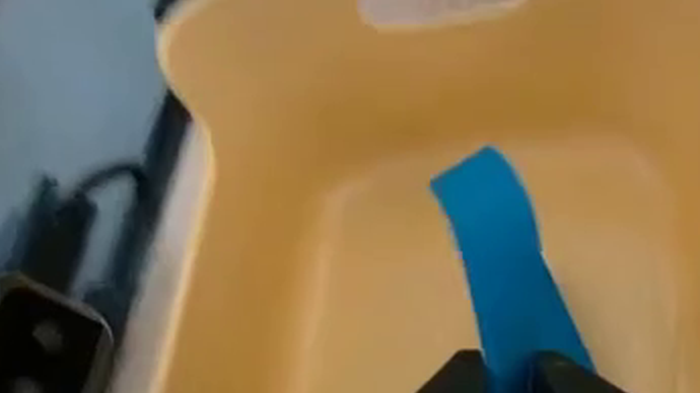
[INFO] wrist image vertical delta from the gripper's centerline to the orange-yellow bin at <615, 77>: up 40 millimetres
[INFO] the orange-yellow bin at <615, 77> along-axis offset from the fingertips: 93 millimetres
